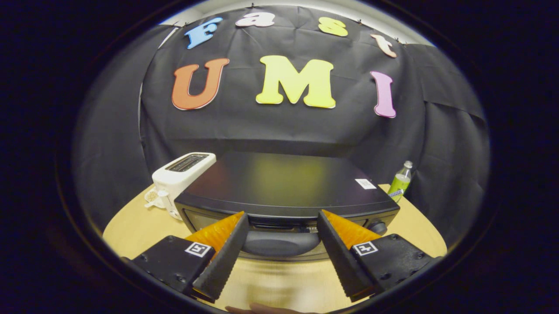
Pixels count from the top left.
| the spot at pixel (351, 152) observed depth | 0.578 meters |
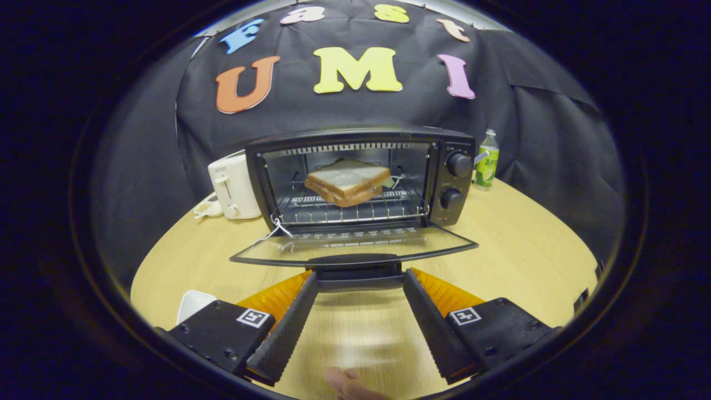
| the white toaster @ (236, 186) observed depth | 0.299 meters |
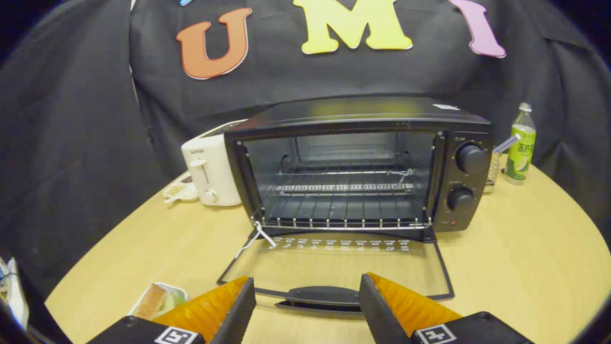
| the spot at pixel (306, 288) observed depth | 0.224 meters |
